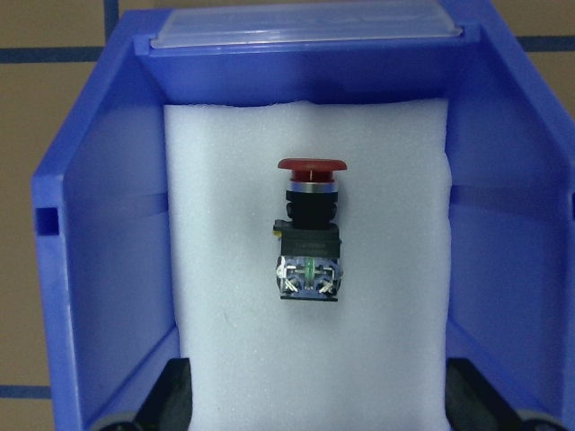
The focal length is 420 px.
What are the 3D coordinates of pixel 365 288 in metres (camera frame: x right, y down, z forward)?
(0.048, 0.045, 0.264)

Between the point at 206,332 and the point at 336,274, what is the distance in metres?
0.097

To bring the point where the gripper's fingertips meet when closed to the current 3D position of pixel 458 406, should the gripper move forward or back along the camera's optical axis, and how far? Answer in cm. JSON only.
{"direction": "back", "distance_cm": 2.6}

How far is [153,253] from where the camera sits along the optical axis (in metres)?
0.237

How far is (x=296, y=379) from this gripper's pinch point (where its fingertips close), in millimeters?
120

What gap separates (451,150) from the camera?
24.8cm

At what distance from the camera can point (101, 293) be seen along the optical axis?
0.590 ft

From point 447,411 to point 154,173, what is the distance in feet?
0.621

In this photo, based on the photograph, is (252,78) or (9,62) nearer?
(252,78)

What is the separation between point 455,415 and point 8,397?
1.026ft

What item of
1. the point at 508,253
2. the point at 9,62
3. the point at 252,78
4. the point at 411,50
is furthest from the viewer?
the point at 9,62

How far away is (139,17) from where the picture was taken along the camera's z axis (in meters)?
0.230

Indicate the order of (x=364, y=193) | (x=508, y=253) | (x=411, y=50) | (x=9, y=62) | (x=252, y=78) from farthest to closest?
(x=9, y=62)
(x=364, y=193)
(x=252, y=78)
(x=411, y=50)
(x=508, y=253)

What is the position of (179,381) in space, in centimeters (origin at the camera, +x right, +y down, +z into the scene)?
(-3.5, 5.2, 13.1)

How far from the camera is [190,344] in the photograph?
0.880 ft

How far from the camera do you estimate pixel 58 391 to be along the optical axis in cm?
16.0

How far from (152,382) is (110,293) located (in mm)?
66

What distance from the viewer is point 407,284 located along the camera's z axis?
0.263 meters

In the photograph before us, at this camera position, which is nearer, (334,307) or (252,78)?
(252,78)

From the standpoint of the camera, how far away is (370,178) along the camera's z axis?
25.6 centimetres

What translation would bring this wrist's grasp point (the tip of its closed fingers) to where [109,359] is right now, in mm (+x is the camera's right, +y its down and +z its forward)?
(-93, 6, 25)

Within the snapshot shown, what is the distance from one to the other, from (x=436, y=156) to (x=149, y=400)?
0.678 ft

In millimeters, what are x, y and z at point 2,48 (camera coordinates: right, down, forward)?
(-193, -113, 277)

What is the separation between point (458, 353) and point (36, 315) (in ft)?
0.929

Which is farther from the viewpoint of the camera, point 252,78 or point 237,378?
point 237,378

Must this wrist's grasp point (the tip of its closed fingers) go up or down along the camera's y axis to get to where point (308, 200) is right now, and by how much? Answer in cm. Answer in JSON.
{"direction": "up", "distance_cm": 6.7}

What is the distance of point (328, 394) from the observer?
270 mm
